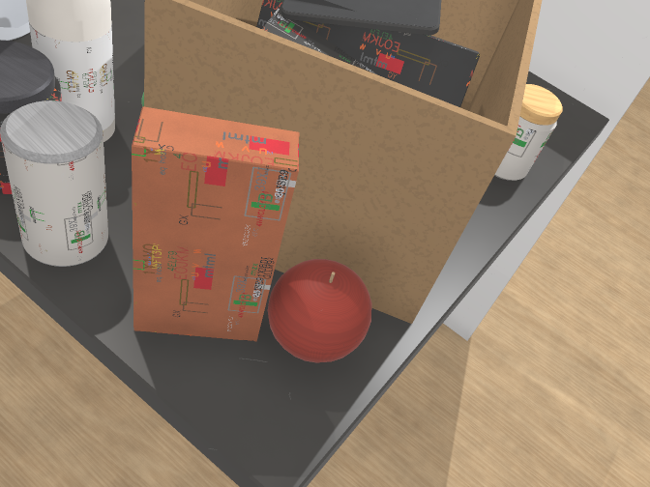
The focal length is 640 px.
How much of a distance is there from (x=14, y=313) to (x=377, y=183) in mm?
940

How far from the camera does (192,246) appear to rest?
436 millimetres

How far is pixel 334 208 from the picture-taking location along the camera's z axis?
50.5 cm

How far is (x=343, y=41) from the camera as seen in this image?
0.586 meters

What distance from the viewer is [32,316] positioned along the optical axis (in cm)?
118.5

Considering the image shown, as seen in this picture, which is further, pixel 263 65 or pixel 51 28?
pixel 51 28

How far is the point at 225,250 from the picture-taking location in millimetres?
439

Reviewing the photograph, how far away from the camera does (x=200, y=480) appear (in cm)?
105.4

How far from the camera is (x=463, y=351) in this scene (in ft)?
4.372

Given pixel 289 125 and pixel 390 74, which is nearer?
pixel 289 125

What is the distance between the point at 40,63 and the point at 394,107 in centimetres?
30.3

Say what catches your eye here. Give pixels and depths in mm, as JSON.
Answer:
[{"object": "can", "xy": [57, 181], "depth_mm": 461}, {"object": "box", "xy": [207, 221], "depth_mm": 417}]

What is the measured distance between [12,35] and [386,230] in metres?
0.478

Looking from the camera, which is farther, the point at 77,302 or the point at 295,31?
the point at 295,31

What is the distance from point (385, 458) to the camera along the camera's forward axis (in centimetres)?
114.2

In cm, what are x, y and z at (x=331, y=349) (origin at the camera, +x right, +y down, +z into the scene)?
(0.5, 8.0, 48.2)

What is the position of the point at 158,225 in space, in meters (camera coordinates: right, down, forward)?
(-0.107, -0.012, 0.419)

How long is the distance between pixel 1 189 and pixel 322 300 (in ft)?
0.979
